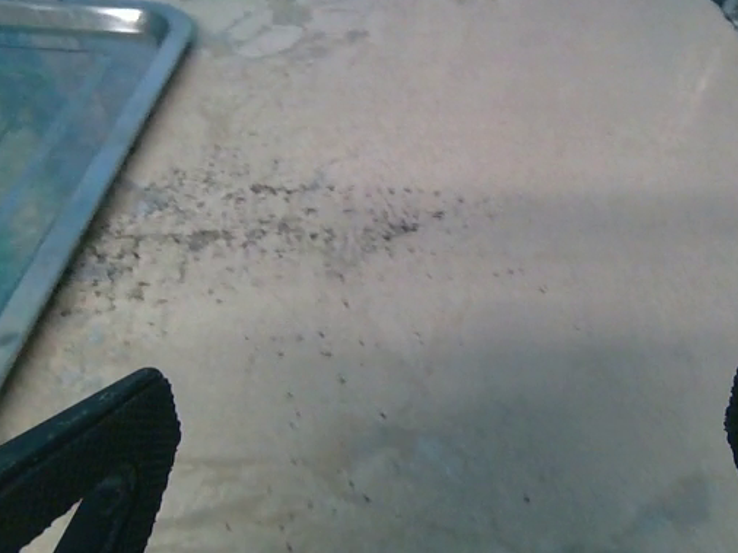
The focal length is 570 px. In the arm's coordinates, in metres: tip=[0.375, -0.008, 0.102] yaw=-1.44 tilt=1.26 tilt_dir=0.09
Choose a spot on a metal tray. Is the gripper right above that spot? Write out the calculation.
Metal tray: at (78, 134)
Spot straight below the gripper: (417, 547)
Gap right in the image ≈ -0.169 m
Gap up in the image ≈ 0.169 m
Image right, in the arm's axes = (cos(yaw), sin(yaw)) = (cos(-1.44), sin(-1.44)) = (0.130, -0.991)
Image up, in the arm's axes = (-sin(yaw), cos(yaw)) = (0.991, 0.130)
Move = gap right · image right + gap up · image up = -0.169 · (0.130, -0.991) + 0.169 · (0.991, 0.130) = (0.146, 0.189) m
Goal = tip + move = (0.375, -0.008) + (0.146, 0.189) = (0.521, 0.181) m
Length of the move = √(0.146² + 0.189²) = 0.239 m
Lined up (within 0.02 m)? 0.239 ≥ 0.02, so no
